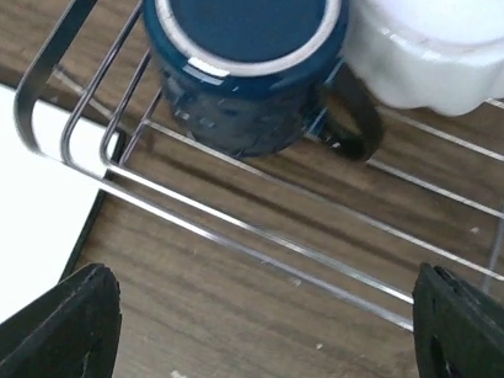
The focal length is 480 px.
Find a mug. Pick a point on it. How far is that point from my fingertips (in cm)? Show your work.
Where the fingertips would meet: at (267, 295), depth ≈ 9.5 cm
Mug: at (246, 5), depth ≈ 18.4 cm
Ahead = object depth − fingertip depth = 18.4 − 9.5 = 8.9 cm
Right of the fingertips ≈ -0.7 cm
Down from the fingertips ≈ -7.9 cm
Straight-line distance = √(ahead² + right² + down²) = √(8.9² + (-0.7)² + (-7.9)²) = 11.9 cm
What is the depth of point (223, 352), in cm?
24.9
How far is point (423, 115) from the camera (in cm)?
29.1
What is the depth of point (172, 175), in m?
0.275
